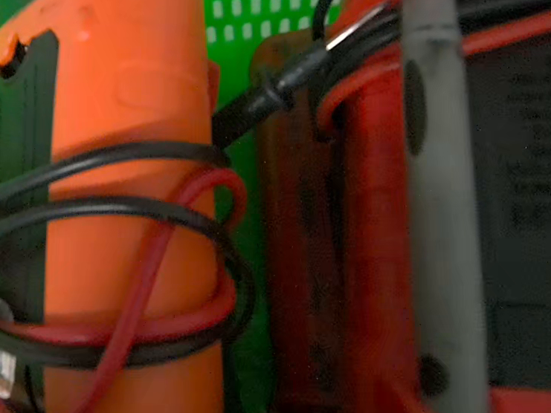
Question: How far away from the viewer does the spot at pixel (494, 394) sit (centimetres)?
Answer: The camera is 10.0 centimeters from the spot at pixel (494, 394).

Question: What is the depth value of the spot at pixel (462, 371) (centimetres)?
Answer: 9.7 centimeters, roughly.

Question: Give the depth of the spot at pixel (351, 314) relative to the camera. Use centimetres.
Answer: Around 12.1 centimeters.

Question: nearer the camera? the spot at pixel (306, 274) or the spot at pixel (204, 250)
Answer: The spot at pixel (204, 250) is nearer the lens.

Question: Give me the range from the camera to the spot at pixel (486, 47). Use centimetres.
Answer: Roughly 11.5 centimeters from the viewpoint.

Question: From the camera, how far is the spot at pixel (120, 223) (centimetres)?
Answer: Looks like 9.0 centimeters.

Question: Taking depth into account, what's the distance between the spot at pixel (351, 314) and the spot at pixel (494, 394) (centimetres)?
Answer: Close to 2.9 centimeters.

